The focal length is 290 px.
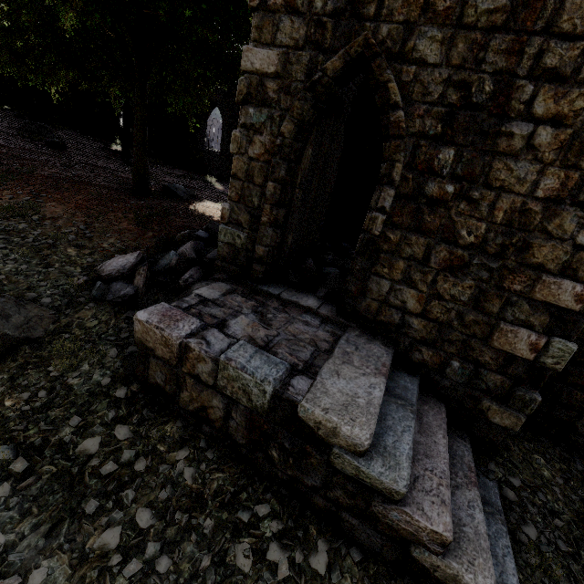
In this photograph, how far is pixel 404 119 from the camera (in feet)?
13.4

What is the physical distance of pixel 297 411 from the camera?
333 centimetres

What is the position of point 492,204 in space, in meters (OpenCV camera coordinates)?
(2.73, -1.19, 3.97)

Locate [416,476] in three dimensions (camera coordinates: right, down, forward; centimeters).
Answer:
(150, 222, 351)

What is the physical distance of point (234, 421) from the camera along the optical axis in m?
3.84

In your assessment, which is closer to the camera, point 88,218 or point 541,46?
point 541,46

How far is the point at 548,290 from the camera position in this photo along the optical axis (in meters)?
3.93

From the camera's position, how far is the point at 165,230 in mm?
8328

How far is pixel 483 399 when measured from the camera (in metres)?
4.69

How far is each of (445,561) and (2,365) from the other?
627 centimetres

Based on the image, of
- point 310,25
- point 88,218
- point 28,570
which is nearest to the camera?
point 28,570

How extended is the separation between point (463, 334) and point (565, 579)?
318 cm

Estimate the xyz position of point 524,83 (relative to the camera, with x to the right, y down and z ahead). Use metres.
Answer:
(2.80, -2.52, 3.52)

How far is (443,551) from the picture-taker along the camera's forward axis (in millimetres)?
3049

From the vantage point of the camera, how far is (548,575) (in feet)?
12.0

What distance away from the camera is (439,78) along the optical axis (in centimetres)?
384

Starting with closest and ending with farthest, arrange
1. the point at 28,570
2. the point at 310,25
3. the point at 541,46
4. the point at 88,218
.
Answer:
the point at 28,570, the point at 541,46, the point at 310,25, the point at 88,218

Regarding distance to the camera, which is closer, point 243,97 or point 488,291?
point 488,291

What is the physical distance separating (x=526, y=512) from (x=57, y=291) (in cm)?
872

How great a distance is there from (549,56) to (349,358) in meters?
4.36

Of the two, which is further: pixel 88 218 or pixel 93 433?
pixel 88 218

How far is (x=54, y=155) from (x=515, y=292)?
53.3ft

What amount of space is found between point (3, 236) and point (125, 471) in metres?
6.40
